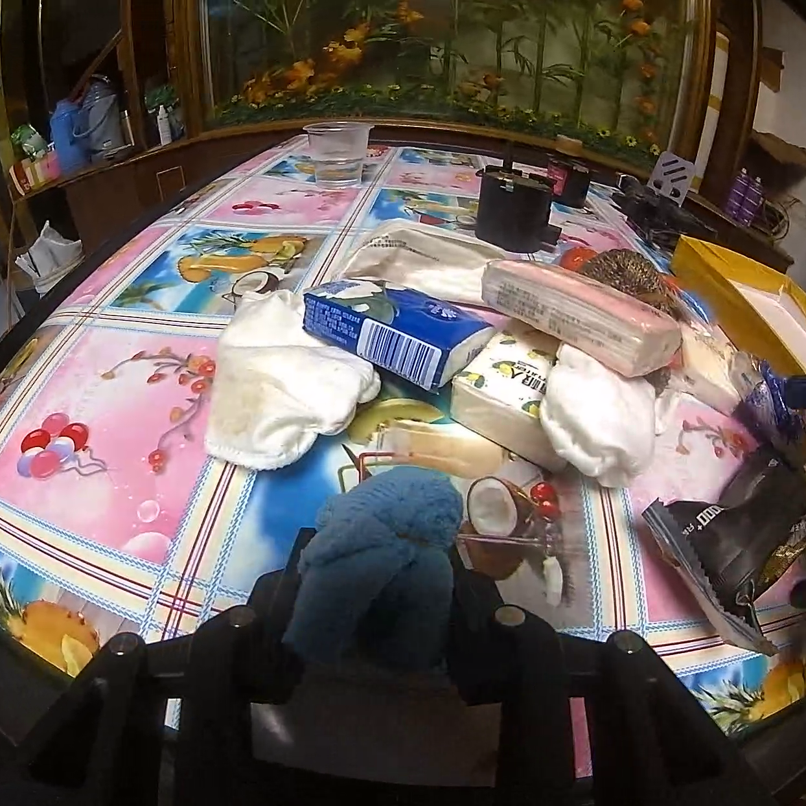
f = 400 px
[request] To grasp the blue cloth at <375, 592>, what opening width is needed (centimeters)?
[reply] From the image, the width of the blue cloth at <375, 592> is estimated at 3.4 cm.
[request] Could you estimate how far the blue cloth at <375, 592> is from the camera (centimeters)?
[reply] The blue cloth at <375, 592> sits 7.8 cm from the camera.
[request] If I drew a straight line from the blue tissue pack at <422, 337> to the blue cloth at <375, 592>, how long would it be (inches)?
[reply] Measured in 3D, the distance from the blue tissue pack at <422, 337> to the blue cloth at <375, 592> is 3.9 in.
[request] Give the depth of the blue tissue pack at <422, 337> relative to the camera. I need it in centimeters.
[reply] The estimated depth of the blue tissue pack at <422, 337> from the camera is 14.7 cm.
